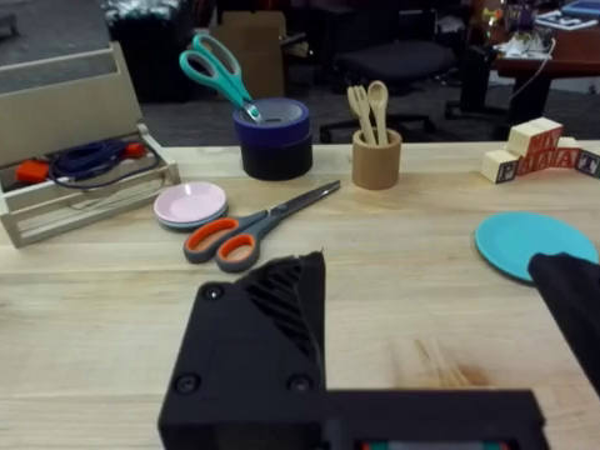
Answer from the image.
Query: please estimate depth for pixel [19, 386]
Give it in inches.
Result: 13.9 in.
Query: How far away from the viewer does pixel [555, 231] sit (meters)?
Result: 0.463 m.
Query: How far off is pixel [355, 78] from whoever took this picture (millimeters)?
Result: 2151 mm.
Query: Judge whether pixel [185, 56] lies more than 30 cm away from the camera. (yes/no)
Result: Yes.
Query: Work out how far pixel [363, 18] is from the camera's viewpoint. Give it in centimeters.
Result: 225.2 cm.
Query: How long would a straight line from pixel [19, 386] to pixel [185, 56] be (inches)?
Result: 15.7 in.
